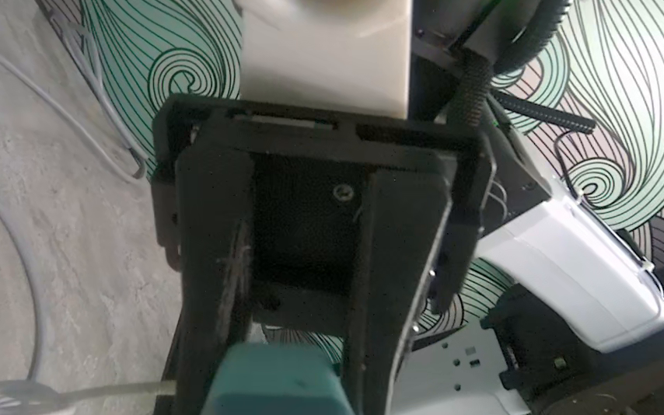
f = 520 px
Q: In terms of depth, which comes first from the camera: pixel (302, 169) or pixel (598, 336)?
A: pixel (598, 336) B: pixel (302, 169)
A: B
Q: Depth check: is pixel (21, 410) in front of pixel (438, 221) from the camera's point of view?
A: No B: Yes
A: A
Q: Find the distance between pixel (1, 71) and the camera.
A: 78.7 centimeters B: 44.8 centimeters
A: B
